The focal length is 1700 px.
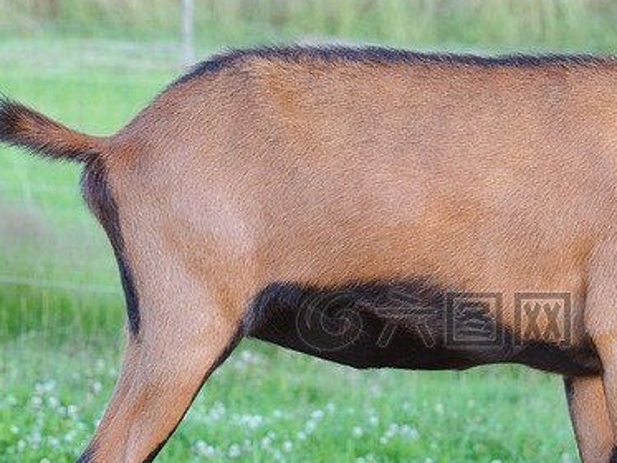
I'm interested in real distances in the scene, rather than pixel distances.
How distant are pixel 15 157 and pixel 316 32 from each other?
5248mm

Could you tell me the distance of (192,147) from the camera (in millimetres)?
3835

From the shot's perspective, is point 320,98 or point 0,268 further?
point 0,268

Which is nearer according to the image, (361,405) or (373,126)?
(373,126)

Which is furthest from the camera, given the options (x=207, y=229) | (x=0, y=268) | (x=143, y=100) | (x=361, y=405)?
(x=143, y=100)

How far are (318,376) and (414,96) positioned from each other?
4457mm

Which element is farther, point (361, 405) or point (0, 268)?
point (0, 268)

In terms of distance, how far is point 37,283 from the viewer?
9.39m

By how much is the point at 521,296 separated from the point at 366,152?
0.48 metres

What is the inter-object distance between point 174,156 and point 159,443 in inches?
25.2

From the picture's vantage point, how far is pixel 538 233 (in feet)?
12.5

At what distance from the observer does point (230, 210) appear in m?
3.76

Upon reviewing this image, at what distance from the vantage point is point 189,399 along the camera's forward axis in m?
3.75

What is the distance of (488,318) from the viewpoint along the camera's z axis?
3815 millimetres

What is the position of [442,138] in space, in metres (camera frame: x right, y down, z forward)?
(0.31, -0.21, 3.88)

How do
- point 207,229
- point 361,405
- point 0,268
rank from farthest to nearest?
1. point 0,268
2. point 361,405
3. point 207,229

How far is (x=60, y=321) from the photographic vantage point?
9.17 meters

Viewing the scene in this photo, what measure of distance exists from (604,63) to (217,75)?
937 millimetres

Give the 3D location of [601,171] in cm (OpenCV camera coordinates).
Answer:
(67, -14, 386)

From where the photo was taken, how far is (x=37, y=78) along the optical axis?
47.5ft

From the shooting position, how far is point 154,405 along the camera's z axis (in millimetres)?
3722

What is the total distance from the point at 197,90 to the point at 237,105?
117mm

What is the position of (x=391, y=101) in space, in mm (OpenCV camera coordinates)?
(191, -298, 3932)
